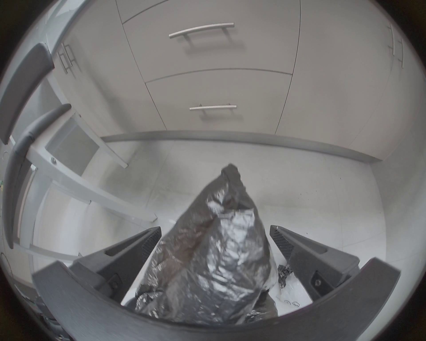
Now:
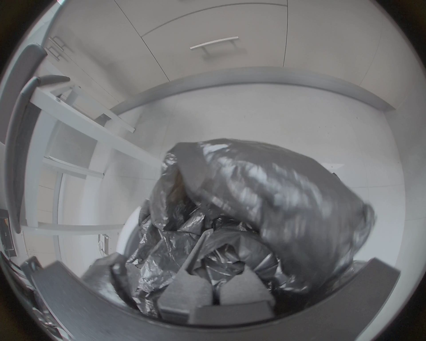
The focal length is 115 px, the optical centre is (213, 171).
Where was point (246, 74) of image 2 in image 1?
[239, 135]
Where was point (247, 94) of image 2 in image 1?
[237, 155]
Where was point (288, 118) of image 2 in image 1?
[271, 185]
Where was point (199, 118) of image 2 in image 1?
[190, 174]
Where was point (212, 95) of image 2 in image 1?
[205, 150]
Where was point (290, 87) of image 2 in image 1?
[279, 150]
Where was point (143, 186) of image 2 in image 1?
[128, 229]
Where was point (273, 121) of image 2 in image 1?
[257, 187]
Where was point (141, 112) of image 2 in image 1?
[136, 149]
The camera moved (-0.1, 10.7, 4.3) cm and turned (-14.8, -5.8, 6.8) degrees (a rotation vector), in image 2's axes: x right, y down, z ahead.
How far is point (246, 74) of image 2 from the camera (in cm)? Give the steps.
In image 1: (239, 135)
Lens distortion: too large to triangulate
Depth ≈ 38.9 cm
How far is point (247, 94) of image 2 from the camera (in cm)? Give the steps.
In image 1: (237, 155)
Lens distortion: too large to triangulate
Depth ≈ 41.3 cm
